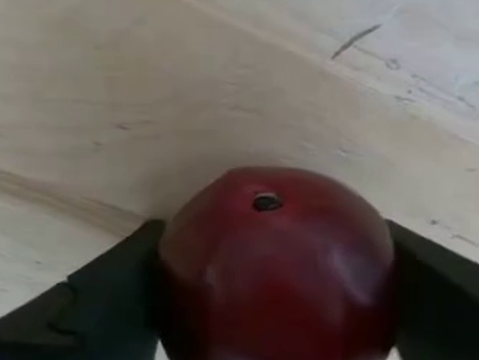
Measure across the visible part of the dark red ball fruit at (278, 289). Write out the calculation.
Physical span ≈ 4.2 cm
Edges: (161, 289), (394, 289)
Span in pixels = 394 - 161 = 233 px
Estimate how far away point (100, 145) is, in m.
0.100
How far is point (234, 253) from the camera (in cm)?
7.9
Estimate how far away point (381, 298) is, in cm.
8.2
